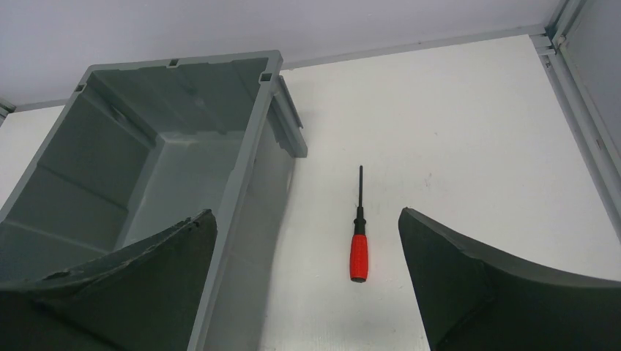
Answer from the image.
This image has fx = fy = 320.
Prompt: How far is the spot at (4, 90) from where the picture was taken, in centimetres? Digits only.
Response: 70.1

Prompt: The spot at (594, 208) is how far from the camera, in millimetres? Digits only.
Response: 370

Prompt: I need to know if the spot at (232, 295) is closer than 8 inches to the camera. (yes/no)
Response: no

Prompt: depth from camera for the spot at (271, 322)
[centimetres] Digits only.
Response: 38.9

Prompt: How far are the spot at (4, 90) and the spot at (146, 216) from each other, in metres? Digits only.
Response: 0.529

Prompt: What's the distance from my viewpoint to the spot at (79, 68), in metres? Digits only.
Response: 0.636

